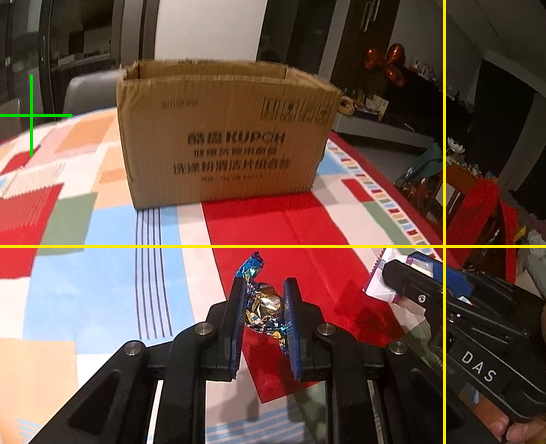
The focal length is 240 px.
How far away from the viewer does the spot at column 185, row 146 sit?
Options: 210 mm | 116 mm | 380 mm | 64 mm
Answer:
210 mm
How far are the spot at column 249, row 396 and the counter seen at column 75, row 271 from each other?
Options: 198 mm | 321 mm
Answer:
198 mm
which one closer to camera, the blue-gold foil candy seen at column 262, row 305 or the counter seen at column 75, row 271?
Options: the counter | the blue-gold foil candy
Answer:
the blue-gold foil candy
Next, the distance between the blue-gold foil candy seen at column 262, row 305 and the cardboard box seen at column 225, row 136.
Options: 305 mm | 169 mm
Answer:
169 mm
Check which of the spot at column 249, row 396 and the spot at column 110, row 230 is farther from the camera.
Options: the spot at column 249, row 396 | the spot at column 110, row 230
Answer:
the spot at column 110, row 230
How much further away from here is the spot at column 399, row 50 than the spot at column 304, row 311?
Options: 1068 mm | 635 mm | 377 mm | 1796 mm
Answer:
1796 mm
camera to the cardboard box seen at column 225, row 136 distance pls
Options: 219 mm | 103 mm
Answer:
219 mm
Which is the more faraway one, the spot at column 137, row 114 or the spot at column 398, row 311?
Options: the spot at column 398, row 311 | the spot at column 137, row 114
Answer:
the spot at column 398, row 311
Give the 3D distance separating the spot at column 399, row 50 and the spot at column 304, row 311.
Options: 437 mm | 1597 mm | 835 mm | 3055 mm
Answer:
3055 mm
